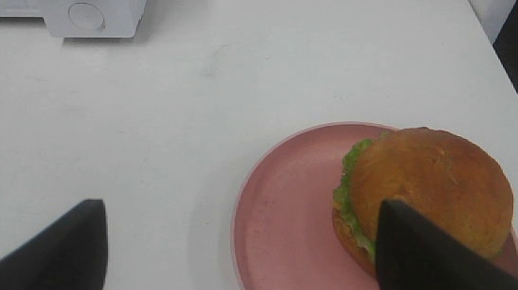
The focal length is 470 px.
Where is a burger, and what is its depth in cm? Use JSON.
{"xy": [427, 194], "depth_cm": 28.6}
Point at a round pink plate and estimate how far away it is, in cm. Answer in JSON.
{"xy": [286, 251], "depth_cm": 36.3}
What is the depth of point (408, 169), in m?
0.297
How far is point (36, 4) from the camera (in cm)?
48.7
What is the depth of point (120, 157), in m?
0.432
